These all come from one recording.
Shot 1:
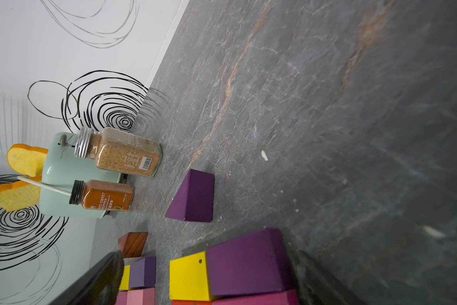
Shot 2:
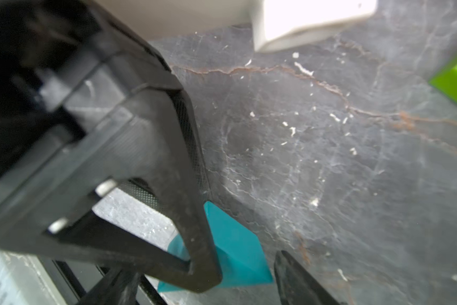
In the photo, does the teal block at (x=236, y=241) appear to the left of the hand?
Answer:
No
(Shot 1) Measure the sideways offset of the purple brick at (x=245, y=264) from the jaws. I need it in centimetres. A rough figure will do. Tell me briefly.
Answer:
Close to 2 cm right.
